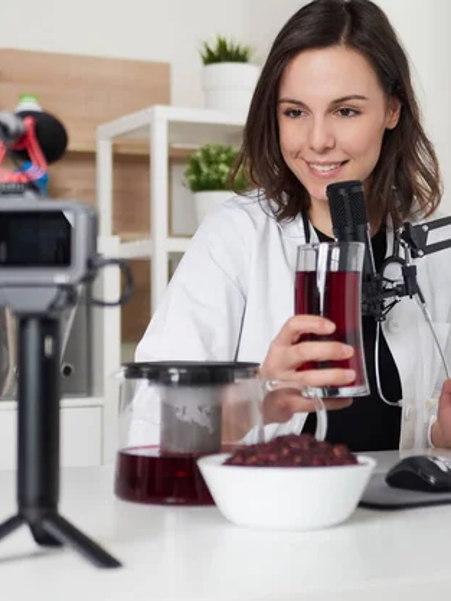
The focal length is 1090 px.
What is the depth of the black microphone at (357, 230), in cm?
126.5
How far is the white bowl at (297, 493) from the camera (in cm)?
91.7
